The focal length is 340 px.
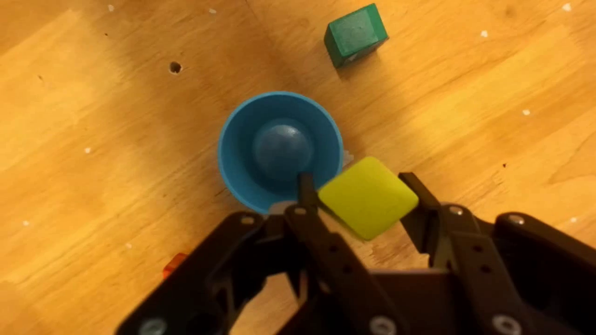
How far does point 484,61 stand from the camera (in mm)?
310

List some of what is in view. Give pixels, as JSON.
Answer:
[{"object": "cup", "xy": [238, 153]}]

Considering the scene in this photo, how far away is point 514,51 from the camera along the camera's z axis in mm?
310

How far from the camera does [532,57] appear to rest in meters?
0.310

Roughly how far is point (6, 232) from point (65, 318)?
95mm

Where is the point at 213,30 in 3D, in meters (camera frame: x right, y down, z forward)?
(-0.077, -0.124, 0.305)

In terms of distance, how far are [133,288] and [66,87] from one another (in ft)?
0.634

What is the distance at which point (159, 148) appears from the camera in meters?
0.311

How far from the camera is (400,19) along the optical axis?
0.307 meters

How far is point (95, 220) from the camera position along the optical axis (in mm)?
315

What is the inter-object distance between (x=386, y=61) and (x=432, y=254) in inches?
8.74

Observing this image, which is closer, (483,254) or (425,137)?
(483,254)

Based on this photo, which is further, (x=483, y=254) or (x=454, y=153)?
(x=454, y=153)

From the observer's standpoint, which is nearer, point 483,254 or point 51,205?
point 483,254

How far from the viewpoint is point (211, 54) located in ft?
1.005

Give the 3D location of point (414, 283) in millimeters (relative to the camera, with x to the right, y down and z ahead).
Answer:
(31, 31, 92)

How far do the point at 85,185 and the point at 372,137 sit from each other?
26.5 centimetres

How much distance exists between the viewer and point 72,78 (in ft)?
1.004
